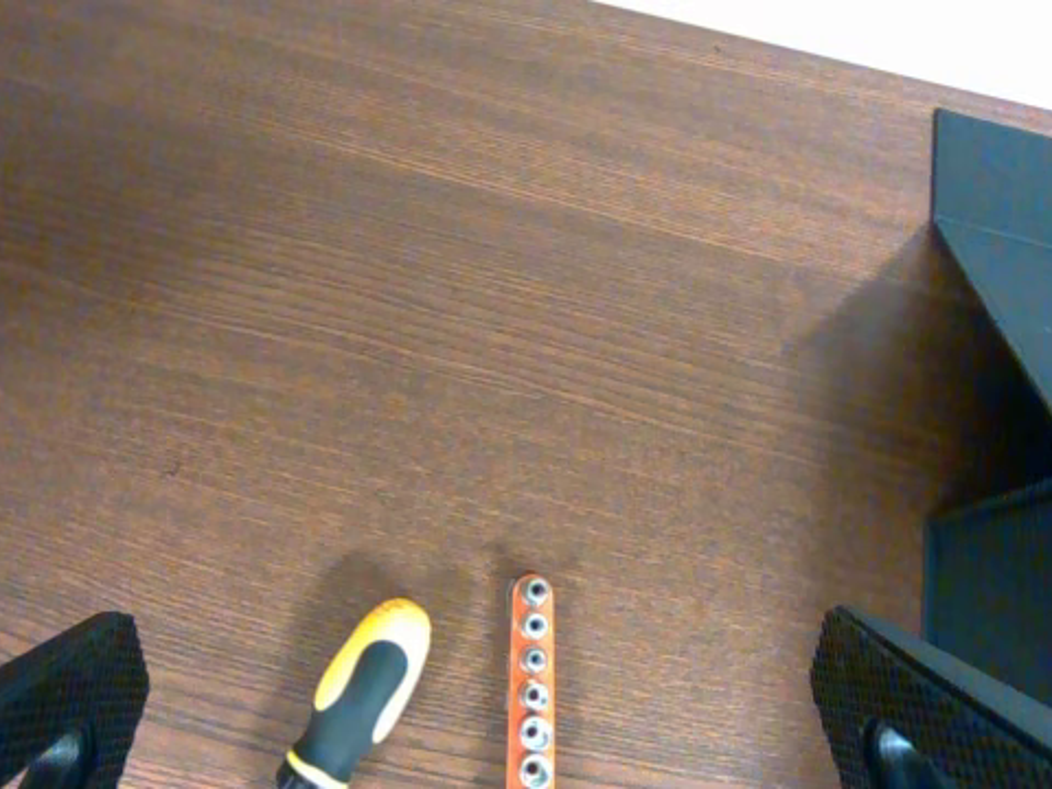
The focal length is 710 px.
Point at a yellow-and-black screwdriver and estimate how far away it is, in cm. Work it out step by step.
Position in the image: (367, 682)
Endpoints: (320, 682), (396, 720)
Apparent size = √((396 - 320)² + (720 - 682)²) = 85 px
True size ≈ 3.0 cm
Distance = focal length · true size / apparent size = 710 · 3.0 / 85 = 25.1 cm
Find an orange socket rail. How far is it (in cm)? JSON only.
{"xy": [533, 595], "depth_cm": 27.3}
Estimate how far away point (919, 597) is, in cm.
30.5
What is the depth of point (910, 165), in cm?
39.2
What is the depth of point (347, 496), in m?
0.298
